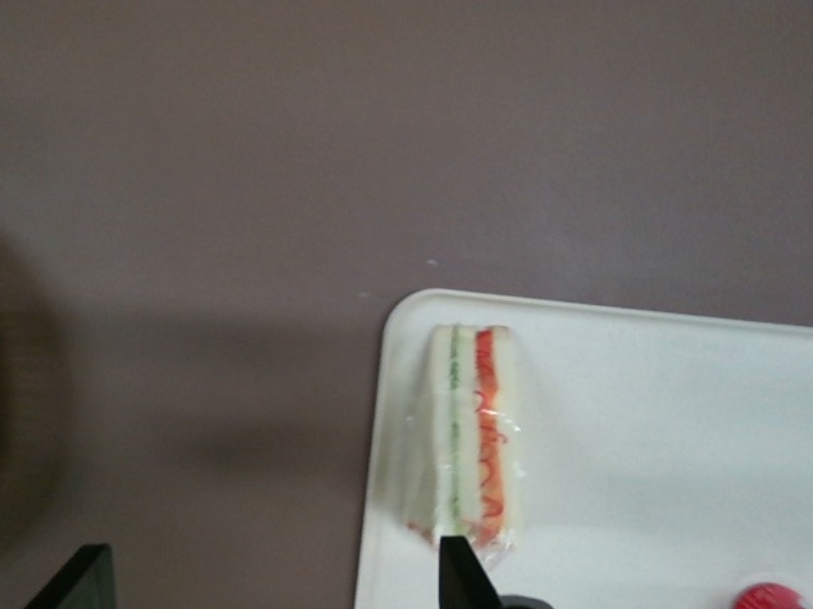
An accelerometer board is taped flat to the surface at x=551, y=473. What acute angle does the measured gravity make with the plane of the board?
90 deg
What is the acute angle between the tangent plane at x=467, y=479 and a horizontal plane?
45 deg
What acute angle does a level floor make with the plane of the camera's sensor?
2 deg
